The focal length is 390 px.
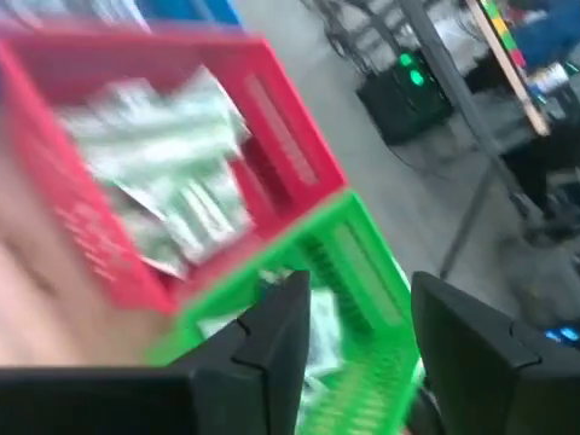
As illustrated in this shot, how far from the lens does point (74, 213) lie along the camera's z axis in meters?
0.161

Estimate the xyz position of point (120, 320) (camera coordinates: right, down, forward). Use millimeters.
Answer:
(-75, 46, 179)

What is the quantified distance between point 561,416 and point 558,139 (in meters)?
4.736

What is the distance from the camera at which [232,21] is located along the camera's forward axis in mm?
237

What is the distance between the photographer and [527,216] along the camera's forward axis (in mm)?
4196

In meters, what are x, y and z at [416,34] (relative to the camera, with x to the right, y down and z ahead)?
(0.799, -1.158, 2.407)

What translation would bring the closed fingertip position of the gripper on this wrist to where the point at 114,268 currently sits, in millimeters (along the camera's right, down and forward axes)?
(-88, 1, 49)

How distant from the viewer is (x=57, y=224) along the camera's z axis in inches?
6.98

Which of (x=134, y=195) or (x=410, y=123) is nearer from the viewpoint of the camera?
(x=134, y=195)

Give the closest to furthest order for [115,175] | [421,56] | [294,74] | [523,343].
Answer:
[523,343] → [115,175] → [294,74] → [421,56]

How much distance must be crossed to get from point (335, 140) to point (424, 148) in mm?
1238

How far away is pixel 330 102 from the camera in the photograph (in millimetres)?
2252

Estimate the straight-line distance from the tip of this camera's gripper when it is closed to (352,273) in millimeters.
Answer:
159

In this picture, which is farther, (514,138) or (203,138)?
(514,138)

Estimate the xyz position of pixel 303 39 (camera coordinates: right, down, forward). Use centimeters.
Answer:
(8.6, -106.5, 233.7)

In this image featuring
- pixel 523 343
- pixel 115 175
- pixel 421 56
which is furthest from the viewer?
pixel 421 56

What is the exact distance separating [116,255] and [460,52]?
3.386 metres

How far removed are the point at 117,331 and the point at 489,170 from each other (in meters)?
4.582

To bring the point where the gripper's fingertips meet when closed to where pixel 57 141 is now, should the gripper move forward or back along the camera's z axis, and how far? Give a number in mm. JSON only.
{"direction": "forward", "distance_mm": 27}

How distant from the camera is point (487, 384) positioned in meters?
0.064

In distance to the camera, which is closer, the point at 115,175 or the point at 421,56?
the point at 115,175

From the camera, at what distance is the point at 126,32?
0.549 ft

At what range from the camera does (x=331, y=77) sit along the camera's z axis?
2393 mm

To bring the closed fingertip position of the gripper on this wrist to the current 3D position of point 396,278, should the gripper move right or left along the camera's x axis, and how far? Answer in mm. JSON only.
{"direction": "right", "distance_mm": 50}

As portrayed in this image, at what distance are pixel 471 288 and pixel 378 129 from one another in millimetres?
1280

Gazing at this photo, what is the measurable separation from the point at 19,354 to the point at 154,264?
5.7 cm

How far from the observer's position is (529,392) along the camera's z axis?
0.052m
